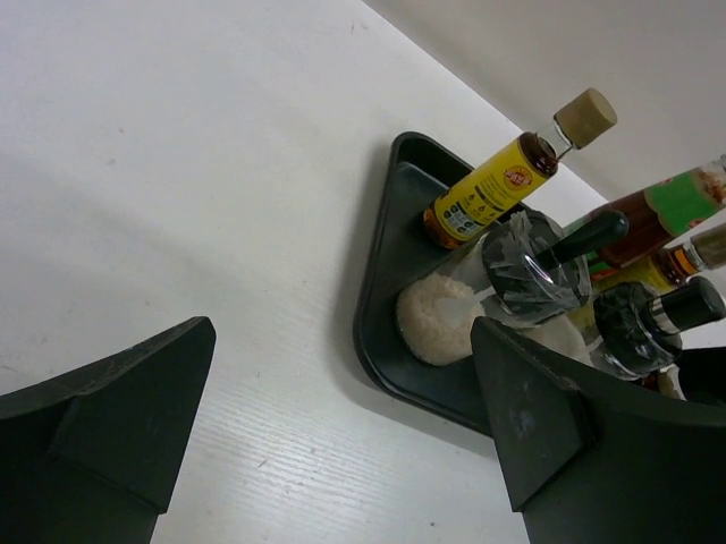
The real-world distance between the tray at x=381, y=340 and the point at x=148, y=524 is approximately 20cm.
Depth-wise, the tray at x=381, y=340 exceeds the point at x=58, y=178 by 7cm.
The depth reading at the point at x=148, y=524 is 11cm.
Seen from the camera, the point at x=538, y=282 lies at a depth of 22cm.
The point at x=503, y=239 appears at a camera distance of 24cm.
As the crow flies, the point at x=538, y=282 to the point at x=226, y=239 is 18cm.
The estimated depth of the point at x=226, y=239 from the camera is 26cm.
